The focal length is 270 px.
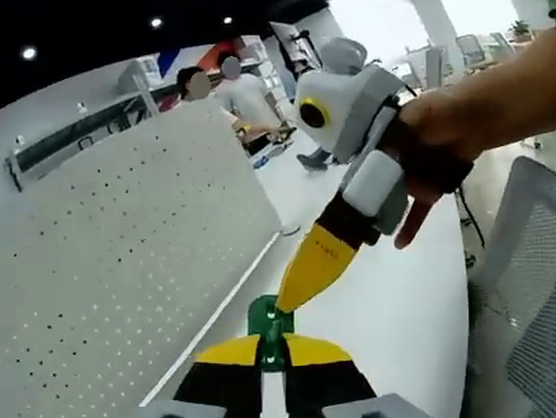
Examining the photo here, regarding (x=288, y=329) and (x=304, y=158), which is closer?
(x=288, y=329)

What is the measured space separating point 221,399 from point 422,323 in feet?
0.99

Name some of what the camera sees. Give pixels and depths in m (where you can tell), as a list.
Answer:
- grey mesh chair (551, 318)
- white perforated mounting plate (95, 280): 0.309 m
- green hook assembly (265, 320): 0.122 m

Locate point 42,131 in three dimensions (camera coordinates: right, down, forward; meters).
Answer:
(-2.397, -0.800, 1.862)

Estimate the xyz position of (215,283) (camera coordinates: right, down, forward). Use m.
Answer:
(-0.119, 0.142, 0.486)

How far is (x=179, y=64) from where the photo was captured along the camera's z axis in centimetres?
346.1

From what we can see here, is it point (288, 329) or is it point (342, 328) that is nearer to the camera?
point (288, 329)

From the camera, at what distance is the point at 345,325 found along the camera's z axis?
33.4 cm

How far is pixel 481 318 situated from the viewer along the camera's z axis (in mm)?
242

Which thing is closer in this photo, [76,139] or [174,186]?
[174,186]

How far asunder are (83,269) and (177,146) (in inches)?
10.77

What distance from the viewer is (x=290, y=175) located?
1.05 m

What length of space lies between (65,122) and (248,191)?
2.15 meters

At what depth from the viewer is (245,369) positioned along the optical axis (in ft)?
0.26

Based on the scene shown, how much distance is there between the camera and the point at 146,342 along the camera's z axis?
350mm

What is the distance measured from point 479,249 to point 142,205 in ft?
5.16

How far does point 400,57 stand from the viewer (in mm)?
4309

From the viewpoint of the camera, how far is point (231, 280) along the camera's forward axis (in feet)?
1.71
